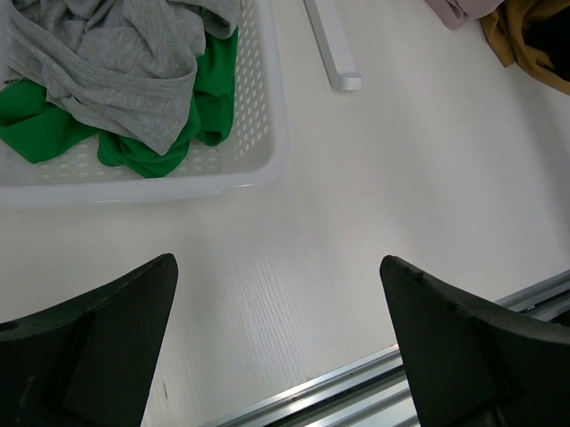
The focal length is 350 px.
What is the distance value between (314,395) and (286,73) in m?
0.36

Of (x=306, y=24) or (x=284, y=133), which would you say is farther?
(x=306, y=24)

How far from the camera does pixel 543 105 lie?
0.53 meters

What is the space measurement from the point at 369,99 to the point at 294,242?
211mm

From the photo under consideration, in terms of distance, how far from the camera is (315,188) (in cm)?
40.1

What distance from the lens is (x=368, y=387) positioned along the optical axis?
1.228ft

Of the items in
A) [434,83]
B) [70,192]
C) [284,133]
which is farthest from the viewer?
[434,83]

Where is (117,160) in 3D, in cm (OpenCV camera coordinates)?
(-15.5, -4.9, 32.2)

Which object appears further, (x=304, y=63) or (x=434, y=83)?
(x=434, y=83)

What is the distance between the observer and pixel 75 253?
0.32m

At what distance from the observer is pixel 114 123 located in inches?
11.53

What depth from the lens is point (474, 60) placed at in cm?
51.1

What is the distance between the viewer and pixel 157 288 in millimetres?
124

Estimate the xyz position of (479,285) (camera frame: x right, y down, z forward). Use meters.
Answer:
(0.246, 0.091, 0.436)

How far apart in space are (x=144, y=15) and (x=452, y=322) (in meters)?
0.27

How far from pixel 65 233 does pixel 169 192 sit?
142 mm

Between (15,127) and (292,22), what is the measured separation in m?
0.32

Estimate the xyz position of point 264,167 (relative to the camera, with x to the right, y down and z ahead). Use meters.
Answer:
(-0.016, -0.036, 0.279)

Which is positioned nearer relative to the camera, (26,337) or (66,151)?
(26,337)

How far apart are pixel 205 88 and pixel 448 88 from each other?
351 millimetres

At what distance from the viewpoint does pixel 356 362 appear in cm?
37.5

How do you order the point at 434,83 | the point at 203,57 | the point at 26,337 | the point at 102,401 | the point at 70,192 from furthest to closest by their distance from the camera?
the point at 434,83, the point at 203,57, the point at 70,192, the point at 102,401, the point at 26,337

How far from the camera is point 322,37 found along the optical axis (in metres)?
0.43
